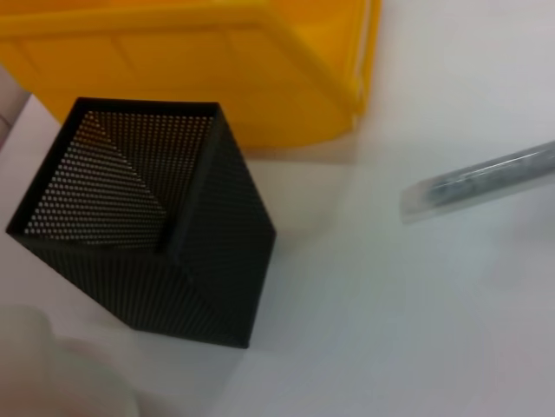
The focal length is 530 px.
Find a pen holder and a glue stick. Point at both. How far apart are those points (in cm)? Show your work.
Pen holder: at (148, 235), depth: about 30.0 cm
Glue stick: at (486, 178), depth: about 28.9 cm
Offset across the image: about 18.8 cm
Depth offset = 30.0 - 28.9 = 1.1 cm
Total distance = sqrt(offset across the image^2 + depth offset^2) = sqrt(18.8^2 + 1.1^2) = 18.8 cm
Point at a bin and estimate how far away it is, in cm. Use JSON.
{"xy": [218, 70], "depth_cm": 28.5}
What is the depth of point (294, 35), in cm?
25.1
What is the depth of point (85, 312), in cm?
31.7
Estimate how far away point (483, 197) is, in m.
0.293
